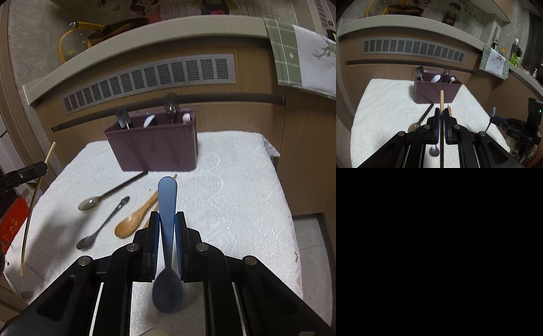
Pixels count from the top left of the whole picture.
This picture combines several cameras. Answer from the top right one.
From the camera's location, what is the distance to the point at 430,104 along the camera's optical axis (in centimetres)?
33.1

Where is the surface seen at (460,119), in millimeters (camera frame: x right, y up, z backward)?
(86, -144, -302)

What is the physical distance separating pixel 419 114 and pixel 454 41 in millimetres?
393

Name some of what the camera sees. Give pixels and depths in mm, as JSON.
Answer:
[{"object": "tabletop", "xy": [387, 108], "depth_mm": 247}, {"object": "maroon utensil caddy", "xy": [437, 92], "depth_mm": 309}, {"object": "wooden chopstick", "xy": [441, 103], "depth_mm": 126}]

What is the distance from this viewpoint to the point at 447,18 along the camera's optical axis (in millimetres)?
749

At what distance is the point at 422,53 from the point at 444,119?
1.152ft

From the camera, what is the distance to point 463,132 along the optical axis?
0.067 meters

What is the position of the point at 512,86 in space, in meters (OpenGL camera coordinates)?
(0.722, -0.007, -0.583)

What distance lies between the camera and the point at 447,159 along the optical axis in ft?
0.511

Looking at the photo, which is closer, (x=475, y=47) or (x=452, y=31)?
(x=452, y=31)

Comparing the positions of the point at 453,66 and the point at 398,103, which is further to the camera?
the point at 453,66

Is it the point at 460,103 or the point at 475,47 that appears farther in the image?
the point at 475,47

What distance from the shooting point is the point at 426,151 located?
0.169 m

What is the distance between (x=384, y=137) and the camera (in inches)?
6.24

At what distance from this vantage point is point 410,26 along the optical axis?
0.269 m

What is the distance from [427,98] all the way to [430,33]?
296mm

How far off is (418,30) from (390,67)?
22.4 cm

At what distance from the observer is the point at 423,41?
34.8cm
